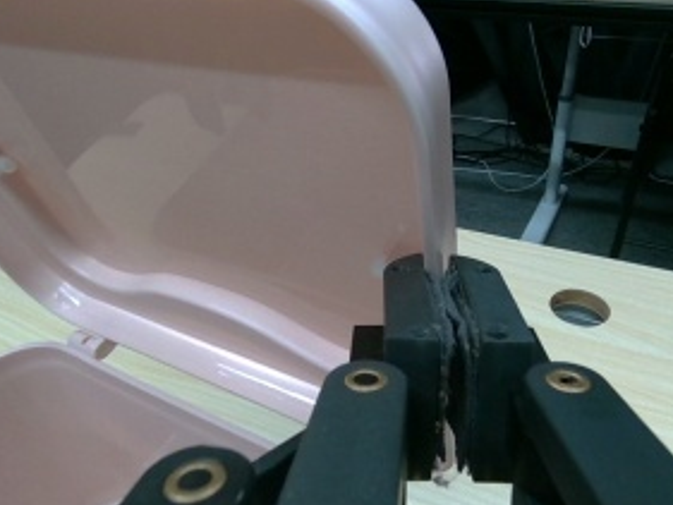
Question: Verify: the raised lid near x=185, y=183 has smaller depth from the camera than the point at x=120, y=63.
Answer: No.

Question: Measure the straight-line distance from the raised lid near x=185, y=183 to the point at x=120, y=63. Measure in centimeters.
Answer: 4.3 centimeters.

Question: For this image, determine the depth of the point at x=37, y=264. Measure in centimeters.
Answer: 25.5 centimeters.

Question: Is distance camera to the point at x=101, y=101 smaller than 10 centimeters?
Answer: No.

